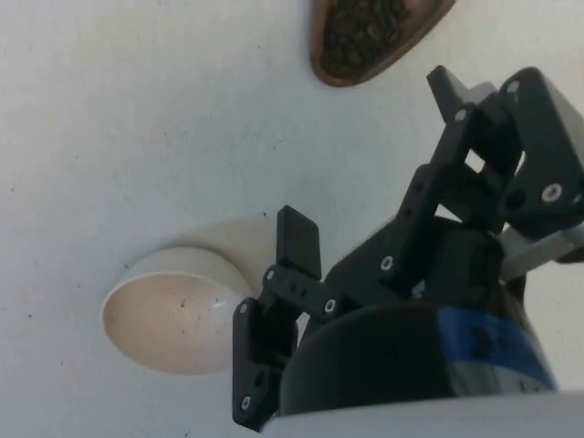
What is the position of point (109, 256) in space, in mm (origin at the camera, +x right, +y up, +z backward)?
(-149, -23, -449)

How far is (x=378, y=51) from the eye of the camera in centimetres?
32.2

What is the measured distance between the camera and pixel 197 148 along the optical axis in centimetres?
38.3

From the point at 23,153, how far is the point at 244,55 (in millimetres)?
174

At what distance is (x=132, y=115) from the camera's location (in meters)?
0.37

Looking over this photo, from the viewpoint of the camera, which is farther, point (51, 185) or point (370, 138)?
point (51, 185)

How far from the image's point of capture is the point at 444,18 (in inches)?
12.73

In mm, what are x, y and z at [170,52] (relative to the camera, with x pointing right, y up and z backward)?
(-75, 108, -341)

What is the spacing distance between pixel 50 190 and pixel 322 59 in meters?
0.22

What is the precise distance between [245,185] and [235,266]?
81mm

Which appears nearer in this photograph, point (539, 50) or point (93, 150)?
point (539, 50)

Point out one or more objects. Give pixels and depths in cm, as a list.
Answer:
- bowl (174, 311): 47.4 cm

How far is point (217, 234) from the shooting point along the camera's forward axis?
432 millimetres

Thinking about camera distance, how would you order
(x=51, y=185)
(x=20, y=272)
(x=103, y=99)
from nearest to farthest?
(x=103, y=99) → (x=51, y=185) → (x=20, y=272)

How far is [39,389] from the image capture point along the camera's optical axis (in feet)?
1.86

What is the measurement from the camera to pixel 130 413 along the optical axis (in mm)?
590

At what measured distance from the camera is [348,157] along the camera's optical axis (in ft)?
1.26

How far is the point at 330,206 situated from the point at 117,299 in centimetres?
17.3
